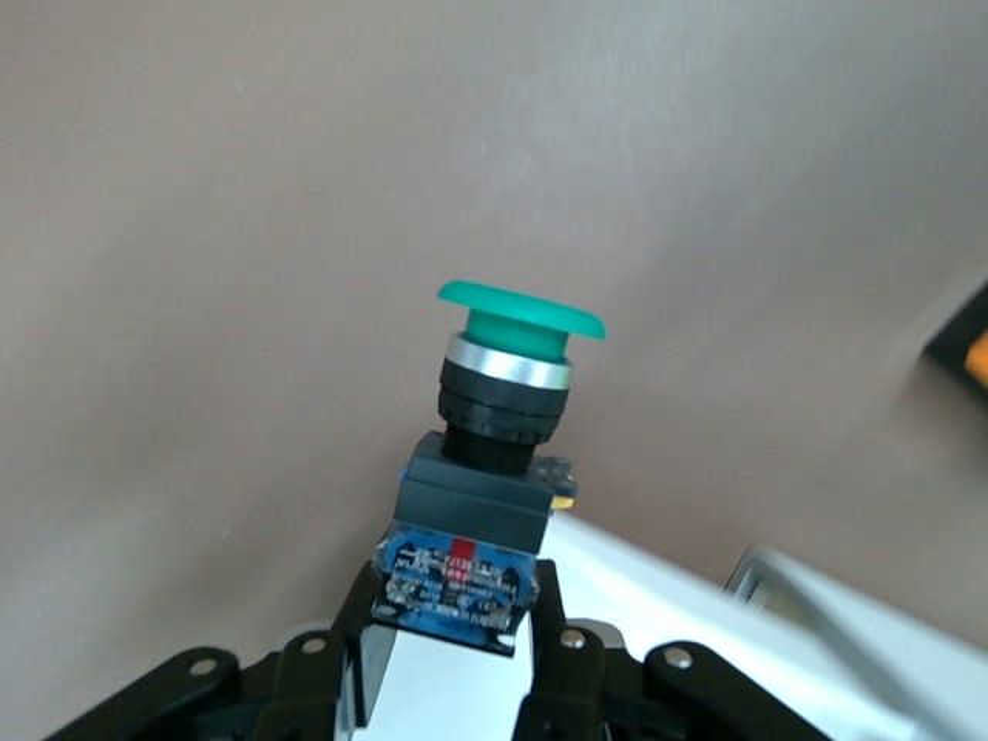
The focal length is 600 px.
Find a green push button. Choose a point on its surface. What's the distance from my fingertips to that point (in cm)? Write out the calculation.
Where the fingertips would meet: at (458, 590), depth ≈ 16.4 cm
Green push button: at (513, 323), depth ≈ 12.1 cm
Ahead = object depth − fingertip depth = 12.1 − 16.4 = -4.3 cm
Right of the fingertips ≈ 1.4 cm
Down from the fingertips ≈ -7.0 cm
Straight-line distance = √(ahead² + right² + down²) = √((-4.3)² + 1.4² + (-7.0)²) = 8.3 cm
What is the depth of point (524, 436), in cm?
12.2
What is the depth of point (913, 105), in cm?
30.1
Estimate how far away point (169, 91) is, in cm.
30.6
